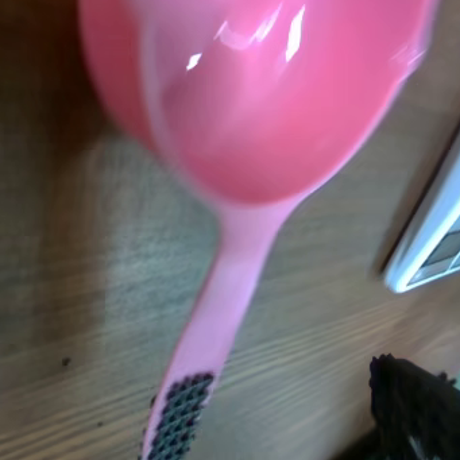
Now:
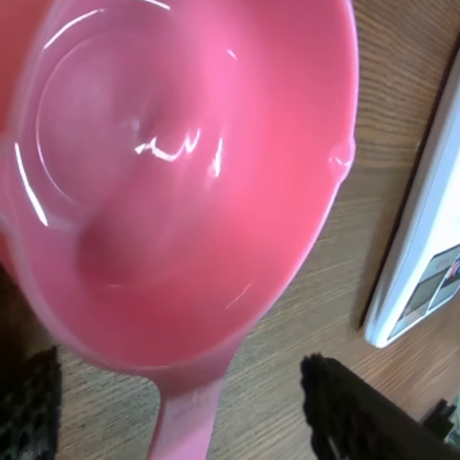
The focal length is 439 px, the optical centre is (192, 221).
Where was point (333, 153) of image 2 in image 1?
[397, 55]
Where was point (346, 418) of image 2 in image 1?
on the gripper
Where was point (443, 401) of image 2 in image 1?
[444, 374]
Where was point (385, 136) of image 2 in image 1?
[440, 77]
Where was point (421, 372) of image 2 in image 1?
[429, 338]
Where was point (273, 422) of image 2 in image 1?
[287, 342]
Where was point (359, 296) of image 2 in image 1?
[386, 239]
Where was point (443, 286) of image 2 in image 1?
out of view
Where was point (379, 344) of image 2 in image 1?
[398, 289]
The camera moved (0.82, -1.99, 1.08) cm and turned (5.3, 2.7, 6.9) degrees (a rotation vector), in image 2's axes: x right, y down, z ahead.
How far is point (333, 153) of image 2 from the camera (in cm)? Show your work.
Same point in image 1: (397, 55)
Lens distortion: small
Corrected for the turn = (397, 55) rotated by (-5.3, -2.7, -6.9) degrees = (349, 82)
Disparity in y = 82 − 153 = -71 px
Pixels from centre = 82 − 221 = -139 px
Depth = (focal length × move down − pixels from centre × move ahead) / disparity = (439 × (-1.99) − (-139) × 1.08) / (-71) = (-873.61 − (-150.12)) / (-71) = -723.49 / (-71) = 10.2 cm
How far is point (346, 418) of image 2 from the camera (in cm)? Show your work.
Same point in image 1: it moves with the camera, so can't triangulate
Depth ≈ 7.8 cm
